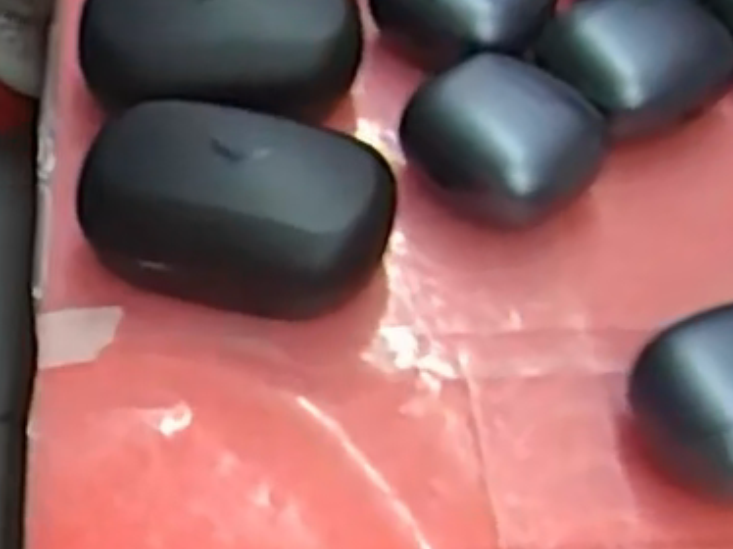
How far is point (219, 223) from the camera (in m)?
0.323
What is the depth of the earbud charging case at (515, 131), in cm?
35.8
